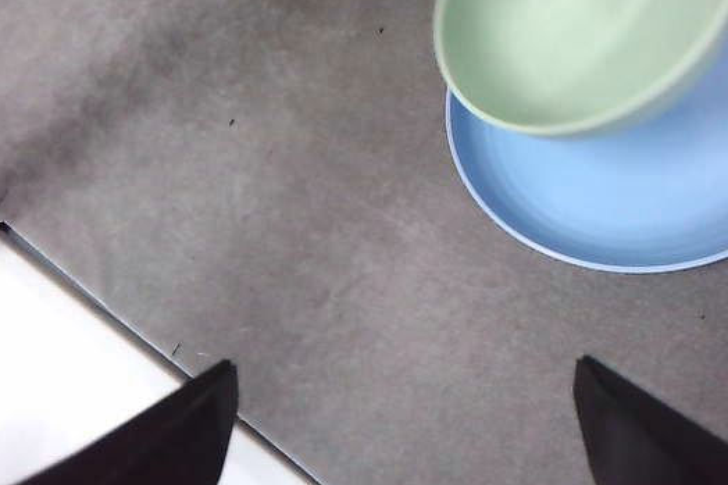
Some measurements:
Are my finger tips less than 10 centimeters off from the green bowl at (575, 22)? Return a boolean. False
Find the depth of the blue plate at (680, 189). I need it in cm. About 32 centimeters
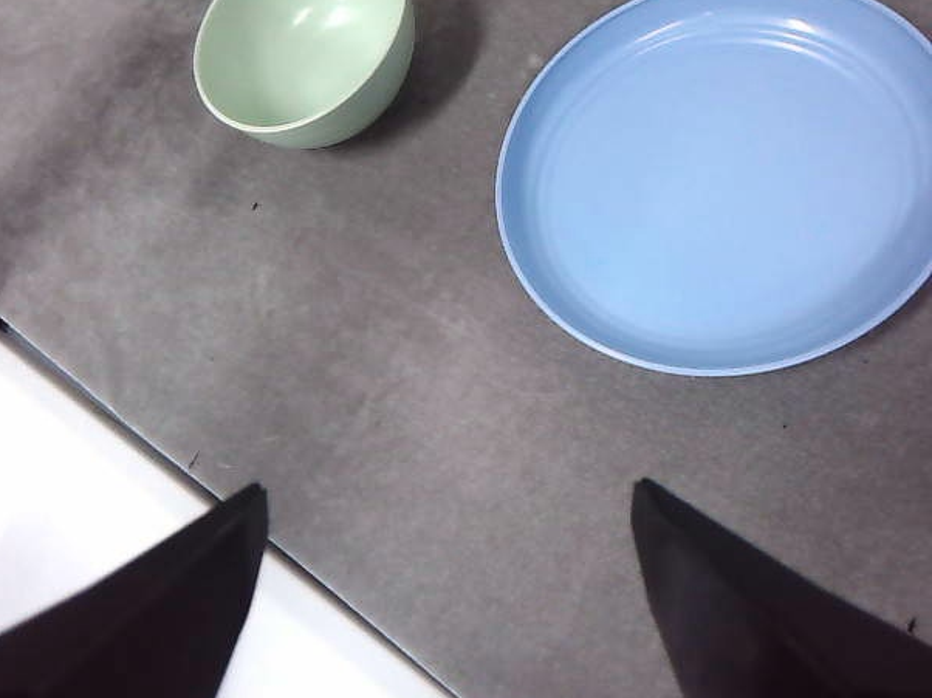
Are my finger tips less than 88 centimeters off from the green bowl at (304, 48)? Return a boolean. True
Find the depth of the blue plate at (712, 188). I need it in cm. About 34 centimeters
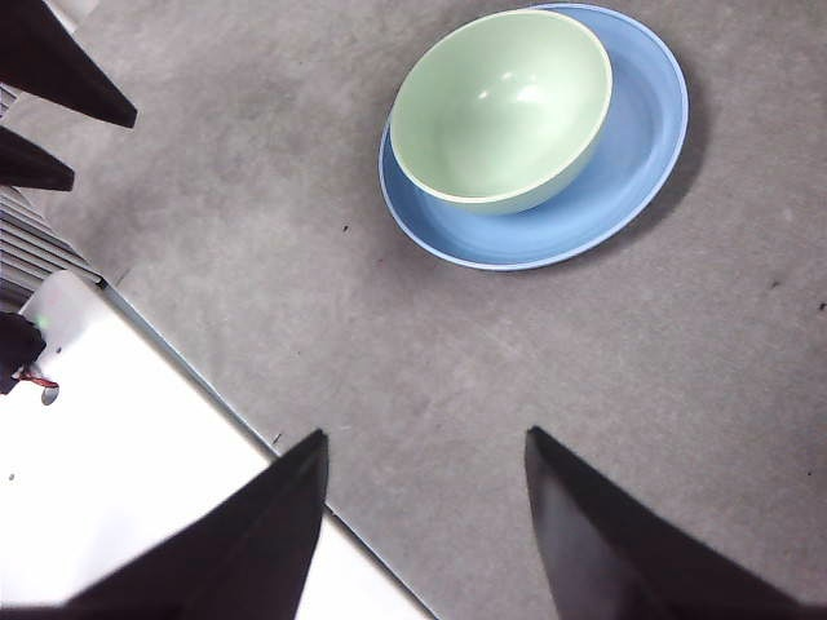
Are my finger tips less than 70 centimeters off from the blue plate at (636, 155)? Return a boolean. True
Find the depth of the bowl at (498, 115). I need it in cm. About 40 centimeters
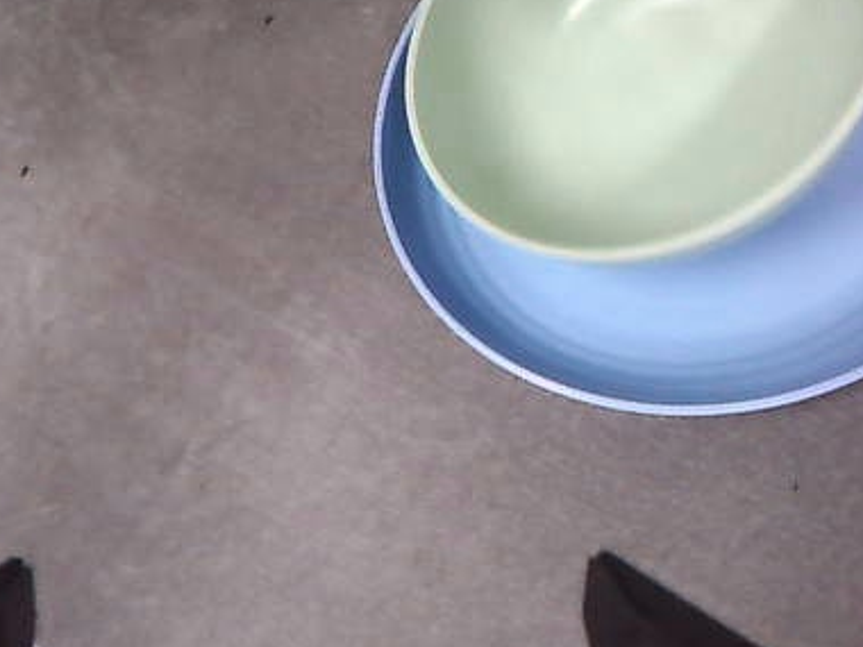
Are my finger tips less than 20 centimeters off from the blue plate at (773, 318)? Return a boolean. False
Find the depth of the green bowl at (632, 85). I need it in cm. About 35 centimeters
